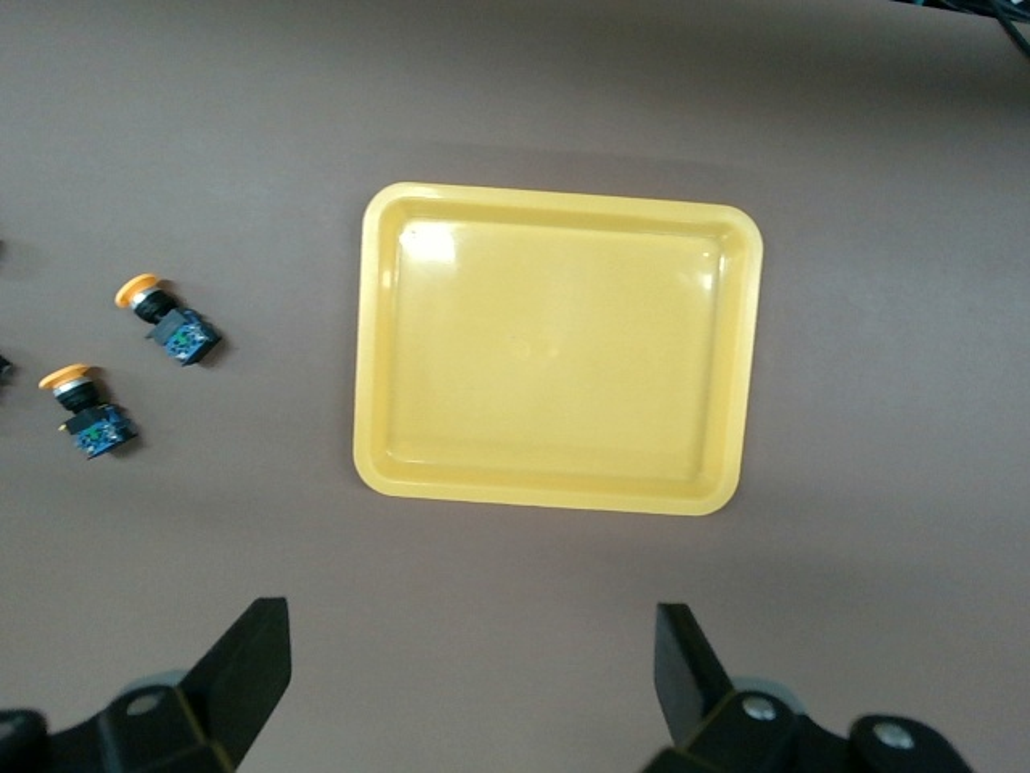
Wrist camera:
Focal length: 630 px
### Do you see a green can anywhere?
no

### Find a yellow tray. Give the pixel, then the depth in cm.
(559, 347), 55 cm

